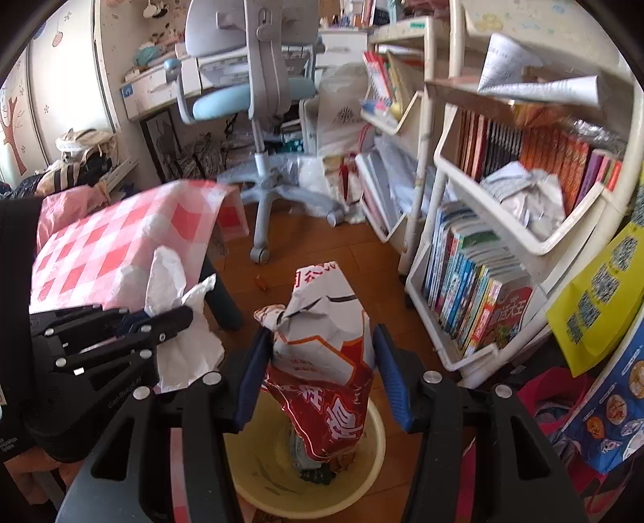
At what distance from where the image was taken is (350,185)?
2.644ft

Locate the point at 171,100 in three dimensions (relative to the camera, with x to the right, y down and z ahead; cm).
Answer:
(-68.5, -77.5, 76.9)

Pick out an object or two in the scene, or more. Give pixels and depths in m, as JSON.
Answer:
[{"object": "yellow bin", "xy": [374, 451], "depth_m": 0.243}, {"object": "red snack bag", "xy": [326, 362], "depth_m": 0.105}, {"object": "bookshelf", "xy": [483, 298], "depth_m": 0.421}]

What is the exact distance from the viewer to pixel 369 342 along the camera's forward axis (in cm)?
11.3

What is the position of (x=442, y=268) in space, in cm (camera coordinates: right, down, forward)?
(26.9, -0.4, 50.9)

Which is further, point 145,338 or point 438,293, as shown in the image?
point 438,293

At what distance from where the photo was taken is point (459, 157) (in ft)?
1.144

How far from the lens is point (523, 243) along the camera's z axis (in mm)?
205

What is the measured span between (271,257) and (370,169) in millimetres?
435

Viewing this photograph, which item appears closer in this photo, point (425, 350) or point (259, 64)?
point (259, 64)

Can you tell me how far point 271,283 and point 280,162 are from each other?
45.4 cm

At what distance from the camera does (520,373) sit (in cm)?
42.0

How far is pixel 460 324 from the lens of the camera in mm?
503

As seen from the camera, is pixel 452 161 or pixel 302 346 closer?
pixel 302 346

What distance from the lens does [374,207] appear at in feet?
2.361

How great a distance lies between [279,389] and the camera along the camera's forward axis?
0.132 m

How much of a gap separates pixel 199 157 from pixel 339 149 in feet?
3.025

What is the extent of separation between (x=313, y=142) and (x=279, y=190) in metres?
0.290
